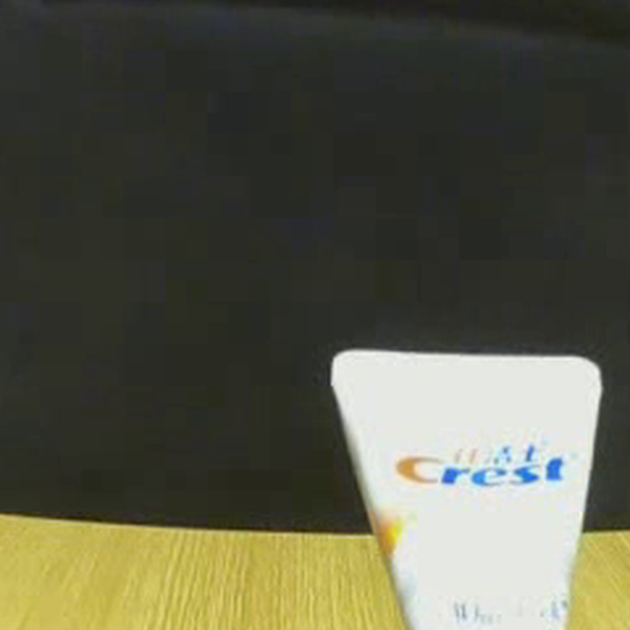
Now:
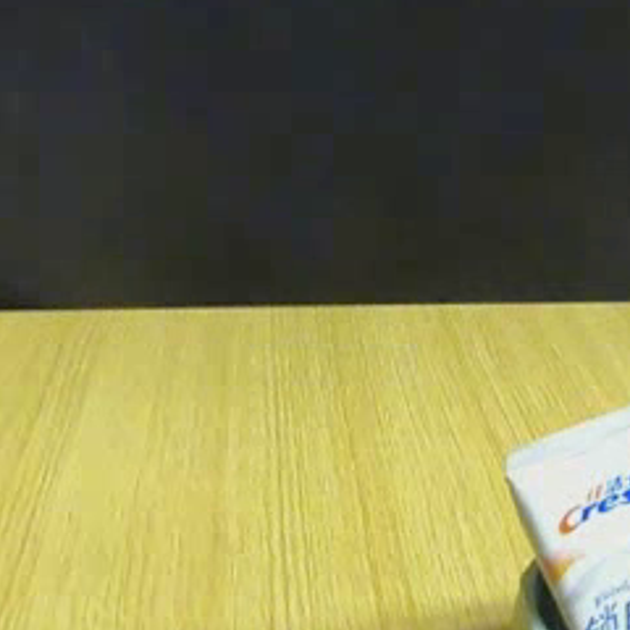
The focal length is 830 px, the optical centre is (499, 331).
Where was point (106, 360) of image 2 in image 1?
out of view
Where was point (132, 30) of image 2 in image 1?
[20, 185]
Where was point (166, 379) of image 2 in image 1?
[42, 591]
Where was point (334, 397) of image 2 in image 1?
out of view
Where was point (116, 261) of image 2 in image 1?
[7, 451]
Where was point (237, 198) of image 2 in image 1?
[134, 389]
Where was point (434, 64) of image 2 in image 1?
[356, 235]
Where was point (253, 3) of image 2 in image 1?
[148, 159]
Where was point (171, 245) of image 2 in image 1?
[64, 438]
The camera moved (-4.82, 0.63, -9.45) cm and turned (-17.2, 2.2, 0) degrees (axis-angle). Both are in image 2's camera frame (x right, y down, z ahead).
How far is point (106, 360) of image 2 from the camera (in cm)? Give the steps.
Same point in image 1: out of view, so can't triangulate
Estimated depth ≈ 48.9 cm
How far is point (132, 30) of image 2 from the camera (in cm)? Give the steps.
Same point in image 1: (20, 185)
Lens distortion: too large to triangulate
Estimated depth ≈ 41.2 cm
